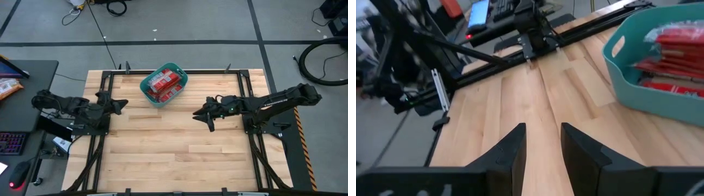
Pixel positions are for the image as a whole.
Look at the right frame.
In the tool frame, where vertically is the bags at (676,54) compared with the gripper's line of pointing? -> up 2.4 cm
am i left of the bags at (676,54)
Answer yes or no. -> yes
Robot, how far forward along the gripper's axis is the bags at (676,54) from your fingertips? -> 18.9 cm
